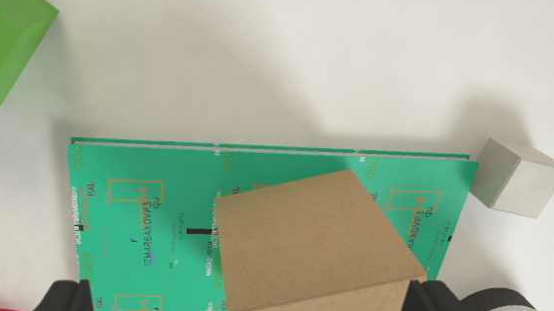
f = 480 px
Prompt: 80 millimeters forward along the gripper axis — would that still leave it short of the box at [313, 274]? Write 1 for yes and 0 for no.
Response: 0

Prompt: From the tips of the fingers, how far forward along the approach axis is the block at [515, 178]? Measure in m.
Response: 0.097 meters.

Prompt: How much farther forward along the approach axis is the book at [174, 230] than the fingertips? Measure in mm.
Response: 107 millimeters.

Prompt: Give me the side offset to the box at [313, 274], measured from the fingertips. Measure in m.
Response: Right by 0.025 meters.

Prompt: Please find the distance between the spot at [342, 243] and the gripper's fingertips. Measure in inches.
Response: 2.8 inches.

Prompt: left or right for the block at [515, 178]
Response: Right.

